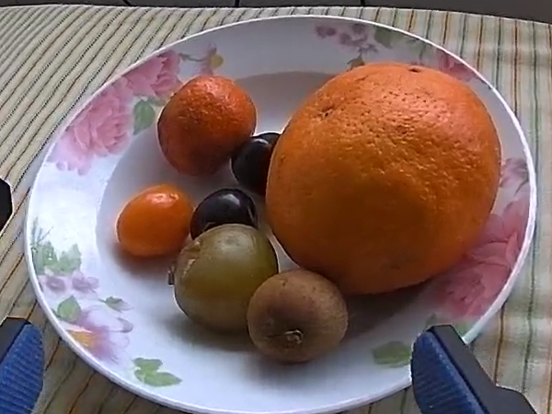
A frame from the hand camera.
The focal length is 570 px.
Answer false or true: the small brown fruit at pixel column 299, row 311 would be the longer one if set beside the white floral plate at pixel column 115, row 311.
false
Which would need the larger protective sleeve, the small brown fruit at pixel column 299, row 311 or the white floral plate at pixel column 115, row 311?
the white floral plate
